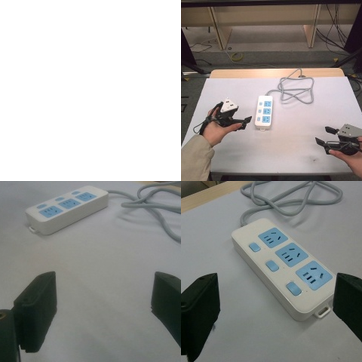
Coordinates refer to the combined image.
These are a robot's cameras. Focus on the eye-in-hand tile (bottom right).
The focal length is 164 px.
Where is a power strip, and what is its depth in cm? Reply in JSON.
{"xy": [285, 262], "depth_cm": 21.6}
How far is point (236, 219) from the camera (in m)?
0.319
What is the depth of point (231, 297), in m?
0.219
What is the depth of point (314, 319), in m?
0.200
